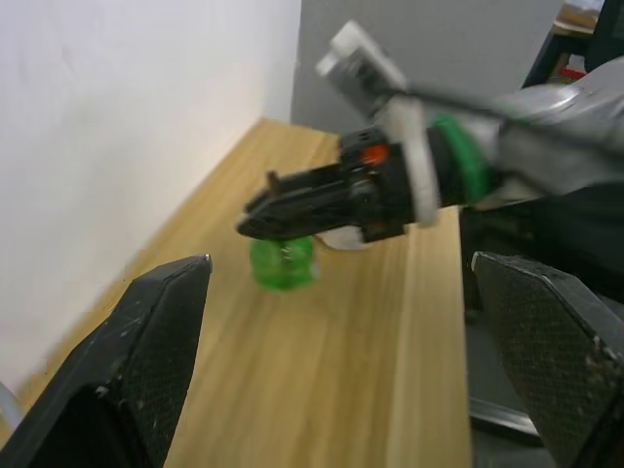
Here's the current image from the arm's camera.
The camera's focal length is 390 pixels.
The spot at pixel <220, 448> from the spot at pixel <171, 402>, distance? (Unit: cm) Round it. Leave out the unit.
21
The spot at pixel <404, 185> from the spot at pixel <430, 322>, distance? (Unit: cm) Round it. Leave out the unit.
16
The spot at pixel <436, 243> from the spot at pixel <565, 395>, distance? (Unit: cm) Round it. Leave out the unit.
34
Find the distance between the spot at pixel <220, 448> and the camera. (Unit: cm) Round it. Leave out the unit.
25
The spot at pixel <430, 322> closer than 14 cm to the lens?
No.
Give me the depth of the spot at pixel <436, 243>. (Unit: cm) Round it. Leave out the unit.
40
